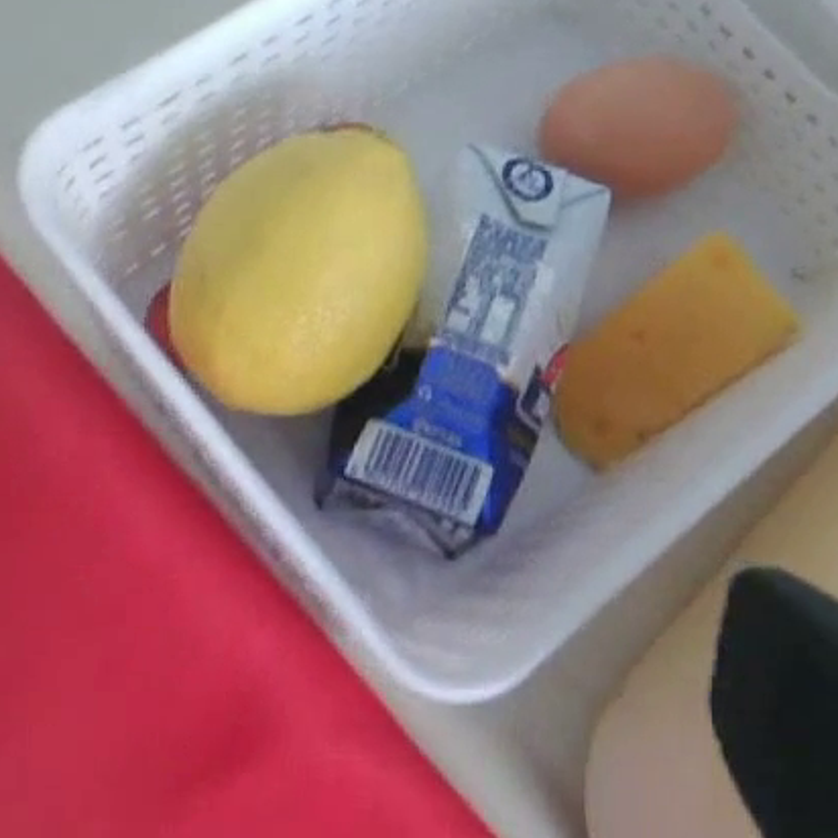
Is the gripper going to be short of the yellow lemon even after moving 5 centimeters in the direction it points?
Yes.
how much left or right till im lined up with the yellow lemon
0.4 centimeters to the left.
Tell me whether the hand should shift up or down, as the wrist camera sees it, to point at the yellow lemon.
Up.
